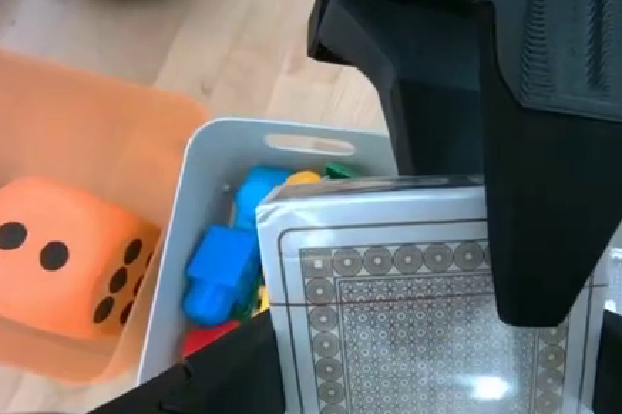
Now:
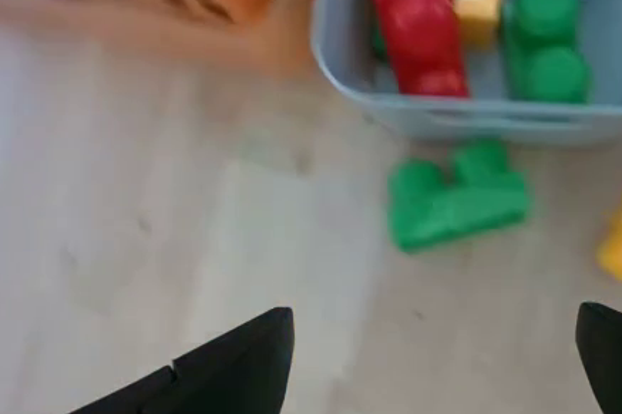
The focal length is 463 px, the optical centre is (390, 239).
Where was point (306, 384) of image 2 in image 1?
out of view
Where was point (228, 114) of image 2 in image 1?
[76, 394]
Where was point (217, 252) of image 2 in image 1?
out of view
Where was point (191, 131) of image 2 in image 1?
[41, 407]
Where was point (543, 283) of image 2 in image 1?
out of view
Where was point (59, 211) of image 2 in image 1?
out of view
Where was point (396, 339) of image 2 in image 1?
out of view
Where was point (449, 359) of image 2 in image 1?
out of view
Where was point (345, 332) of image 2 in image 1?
out of view
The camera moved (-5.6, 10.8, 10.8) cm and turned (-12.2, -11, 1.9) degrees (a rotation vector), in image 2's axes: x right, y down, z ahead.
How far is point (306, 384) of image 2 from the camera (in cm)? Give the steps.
Same point in image 1: out of view, so can't triangulate
Estimated depth ≈ 23.9 cm
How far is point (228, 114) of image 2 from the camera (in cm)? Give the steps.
Same point in image 1: (76, 394)
Lens distortion: small
Corrected for the turn = (76, 394) rotated by (12.2, 11, -1.9) degrees = (206, 288)
Shift in y = 288 - 114 = 174 px
Pixels from centre = 288 - 239 = 49 px
Depth = (focal length * move down - pixels from centre * move ahead) / shift = (463 * 10.8 - 49 * 10.8) / 174 = (5000.4 - 529.2) / 174 = 4471.2 / 174 = 25.7 cm
